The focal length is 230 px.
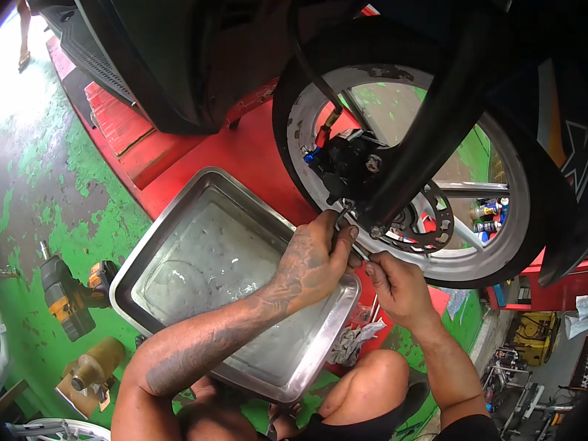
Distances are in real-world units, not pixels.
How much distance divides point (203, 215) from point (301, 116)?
27.2cm

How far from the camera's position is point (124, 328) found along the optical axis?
1.482 ft

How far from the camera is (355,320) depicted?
0.529 meters

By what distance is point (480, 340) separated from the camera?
1.042 meters

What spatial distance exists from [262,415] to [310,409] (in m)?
0.167

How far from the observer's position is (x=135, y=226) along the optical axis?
1.668 ft

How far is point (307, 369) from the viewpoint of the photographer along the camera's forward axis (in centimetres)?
41.6

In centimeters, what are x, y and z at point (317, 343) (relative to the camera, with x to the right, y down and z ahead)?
(5.4, 27.9, 45.5)

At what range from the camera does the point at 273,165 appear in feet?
1.663

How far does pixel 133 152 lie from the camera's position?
0.835ft

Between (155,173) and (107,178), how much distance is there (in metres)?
0.413

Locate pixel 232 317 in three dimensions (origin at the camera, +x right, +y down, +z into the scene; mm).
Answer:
(-64, 101, 216)

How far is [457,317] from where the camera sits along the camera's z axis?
0.969 m

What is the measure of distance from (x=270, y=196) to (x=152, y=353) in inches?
15.58

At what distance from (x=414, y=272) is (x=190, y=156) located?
47.6 centimetres

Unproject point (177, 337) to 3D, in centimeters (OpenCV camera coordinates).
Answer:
(-13.2, 13.3, 20.6)

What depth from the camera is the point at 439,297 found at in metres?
0.549
